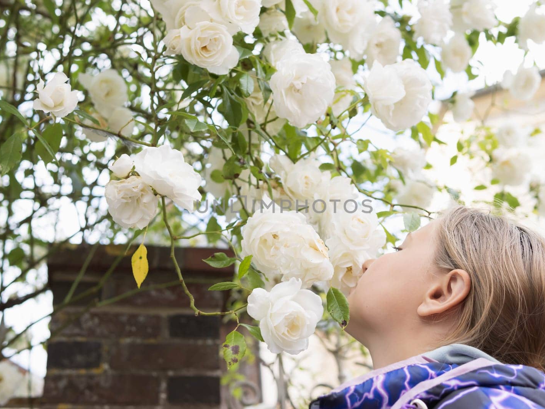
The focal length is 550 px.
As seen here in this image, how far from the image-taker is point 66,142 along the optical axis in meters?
1.76

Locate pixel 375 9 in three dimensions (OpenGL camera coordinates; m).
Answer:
(0.23, 0.43, -1.20)

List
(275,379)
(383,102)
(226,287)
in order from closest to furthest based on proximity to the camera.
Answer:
1. (226,287)
2. (383,102)
3. (275,379)

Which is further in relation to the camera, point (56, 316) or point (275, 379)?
point (275, 379)

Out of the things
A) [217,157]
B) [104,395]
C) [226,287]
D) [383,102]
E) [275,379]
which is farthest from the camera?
[275,379]

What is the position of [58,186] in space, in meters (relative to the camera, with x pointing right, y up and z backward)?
(-0.66, 0.06, -1.70)

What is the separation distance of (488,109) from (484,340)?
99 centimetres

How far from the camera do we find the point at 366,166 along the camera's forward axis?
167 cm

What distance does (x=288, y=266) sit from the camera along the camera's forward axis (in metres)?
0.80

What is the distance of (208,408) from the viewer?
1417mm

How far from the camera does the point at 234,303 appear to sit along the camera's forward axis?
7.11 ft

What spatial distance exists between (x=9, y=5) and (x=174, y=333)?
105 centimetres

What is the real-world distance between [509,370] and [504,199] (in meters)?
0.88

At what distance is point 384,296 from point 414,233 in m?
0.21

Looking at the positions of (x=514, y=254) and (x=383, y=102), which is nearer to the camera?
(x=383, y=102)

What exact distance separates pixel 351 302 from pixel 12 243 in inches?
59.9

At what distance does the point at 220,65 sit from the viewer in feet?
2.76

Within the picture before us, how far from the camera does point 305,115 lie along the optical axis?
86 cm

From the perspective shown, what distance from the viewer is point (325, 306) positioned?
82.1 inches

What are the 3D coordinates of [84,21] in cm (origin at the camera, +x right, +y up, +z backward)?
(-46, 45, -135)

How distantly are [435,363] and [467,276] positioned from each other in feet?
0.66

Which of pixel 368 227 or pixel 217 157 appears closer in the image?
pixel 368 227

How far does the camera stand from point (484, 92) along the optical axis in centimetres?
372
